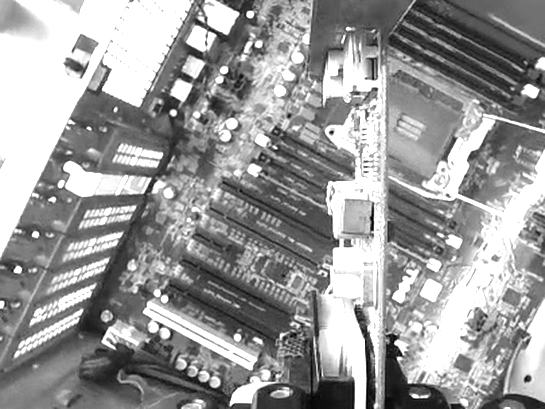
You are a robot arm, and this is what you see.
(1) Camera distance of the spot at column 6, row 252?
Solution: 10.4 in.
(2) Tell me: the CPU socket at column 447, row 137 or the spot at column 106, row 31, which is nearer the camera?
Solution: The spot at column 106, row 31.
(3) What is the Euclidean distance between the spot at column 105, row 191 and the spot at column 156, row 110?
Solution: 3.1 in.
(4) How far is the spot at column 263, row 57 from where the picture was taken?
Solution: 14.8 in.
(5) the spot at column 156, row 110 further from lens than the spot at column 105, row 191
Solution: Yes.
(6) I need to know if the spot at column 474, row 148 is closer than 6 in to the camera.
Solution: No.
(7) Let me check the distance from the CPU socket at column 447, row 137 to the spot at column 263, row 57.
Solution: 5.6 in.
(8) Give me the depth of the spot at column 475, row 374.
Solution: 14.6 in.
